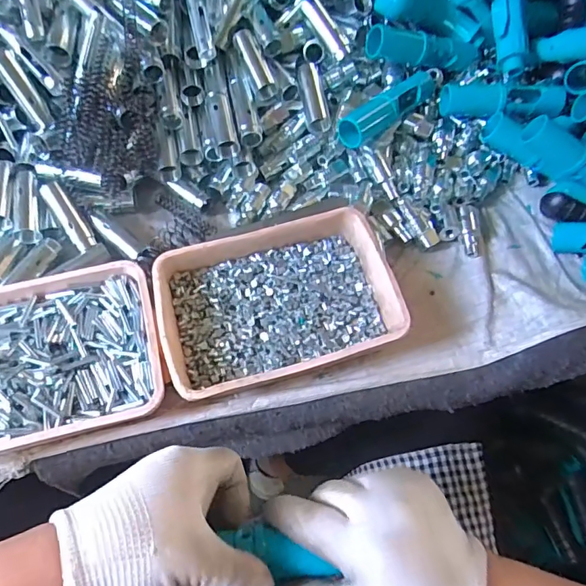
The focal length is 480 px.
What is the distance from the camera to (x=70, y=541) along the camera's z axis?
0.22 m

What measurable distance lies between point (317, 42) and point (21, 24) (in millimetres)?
291

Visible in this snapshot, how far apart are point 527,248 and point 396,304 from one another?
7.09 inches

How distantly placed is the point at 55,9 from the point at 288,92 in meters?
0.24

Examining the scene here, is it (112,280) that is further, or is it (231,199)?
(231,199)

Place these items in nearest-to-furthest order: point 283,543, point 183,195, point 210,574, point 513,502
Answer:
point 210,574, point 283,543, point 183,195, point 513,502

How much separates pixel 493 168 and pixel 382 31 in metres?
0.18

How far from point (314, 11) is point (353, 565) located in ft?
1.63

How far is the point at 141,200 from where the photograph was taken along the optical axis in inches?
19.67

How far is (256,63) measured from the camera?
483 mm

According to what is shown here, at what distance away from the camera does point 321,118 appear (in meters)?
0.48

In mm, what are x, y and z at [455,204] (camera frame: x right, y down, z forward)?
(166, -90, 496)

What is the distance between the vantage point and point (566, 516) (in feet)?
2.19

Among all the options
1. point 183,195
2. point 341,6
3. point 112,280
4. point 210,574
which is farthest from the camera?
point 341,6

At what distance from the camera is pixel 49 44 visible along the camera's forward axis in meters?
0.45

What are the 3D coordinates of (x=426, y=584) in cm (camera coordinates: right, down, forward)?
(6.9, 15.2, 24.8)

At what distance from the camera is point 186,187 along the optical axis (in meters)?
0.48

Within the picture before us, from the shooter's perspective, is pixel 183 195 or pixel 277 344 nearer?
pixel 277 344

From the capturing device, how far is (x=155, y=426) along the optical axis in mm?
390

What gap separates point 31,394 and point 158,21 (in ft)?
1.21

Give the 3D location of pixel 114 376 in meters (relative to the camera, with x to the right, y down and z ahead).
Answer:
(-0.152, 0.071, 0.399)

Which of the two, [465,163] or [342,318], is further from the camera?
[465,163]

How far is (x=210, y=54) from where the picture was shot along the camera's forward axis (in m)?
0.48
